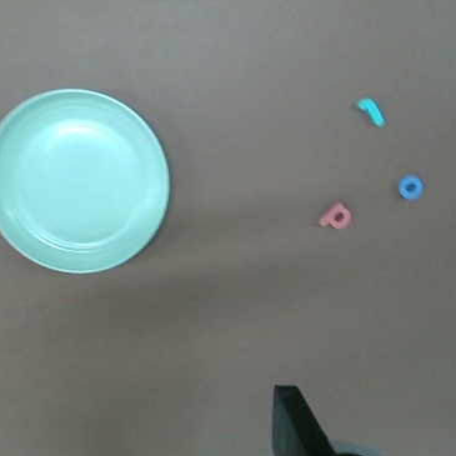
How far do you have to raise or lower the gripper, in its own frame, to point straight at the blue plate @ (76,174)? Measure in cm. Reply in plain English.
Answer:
The gripper's vertical error to the blue plate @ (76,174), expressed in its own frame, is 7.3cm up.
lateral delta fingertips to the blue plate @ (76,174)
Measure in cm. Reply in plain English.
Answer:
Relative to the jaws, the side-to-side position of the blue plate @ (76,174) is 8.5cm to the left.
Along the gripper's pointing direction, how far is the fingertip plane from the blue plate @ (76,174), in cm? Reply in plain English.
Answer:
Along where the gripper points, the separation between its tips and the blue plate @ (76,174) is 37.9cm.
